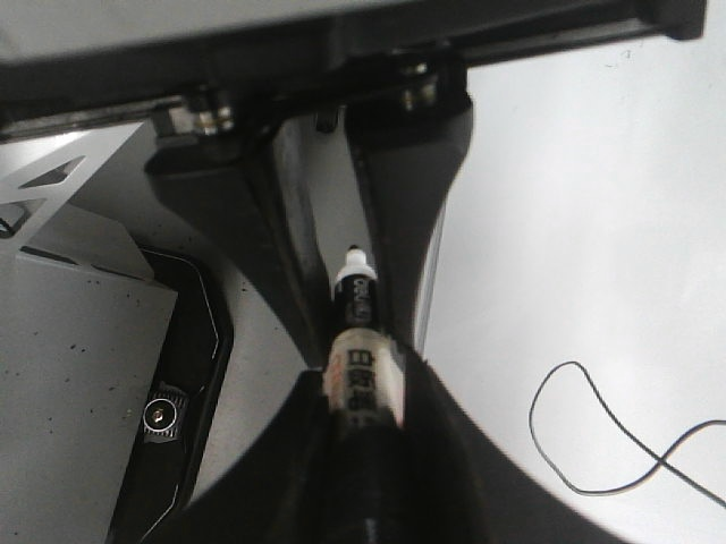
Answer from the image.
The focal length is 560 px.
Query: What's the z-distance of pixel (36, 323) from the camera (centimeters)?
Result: 57.6 centimeters
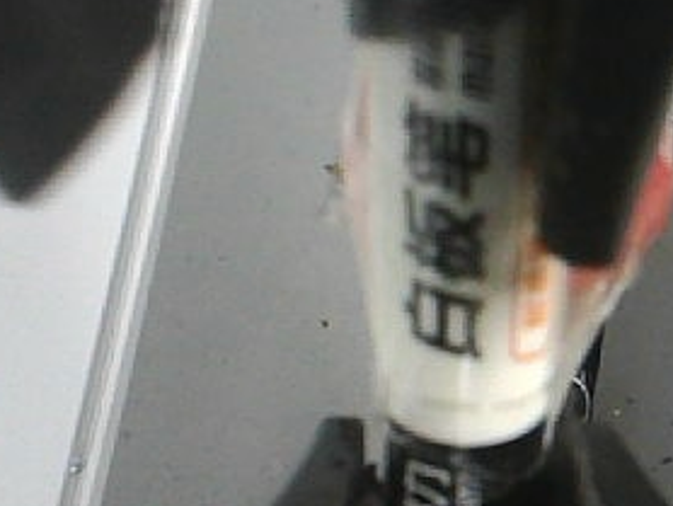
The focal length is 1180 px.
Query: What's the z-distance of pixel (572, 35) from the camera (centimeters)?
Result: 6.3 centimeters
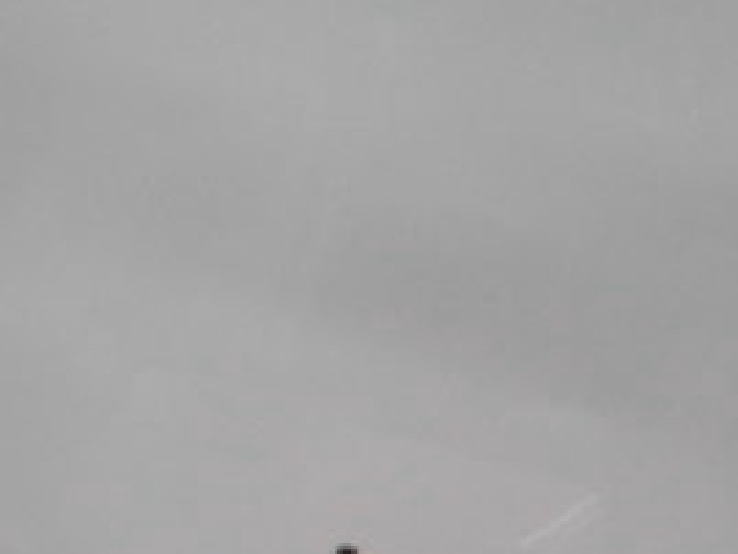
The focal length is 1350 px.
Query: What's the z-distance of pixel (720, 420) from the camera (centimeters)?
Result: 32.1 centimeters
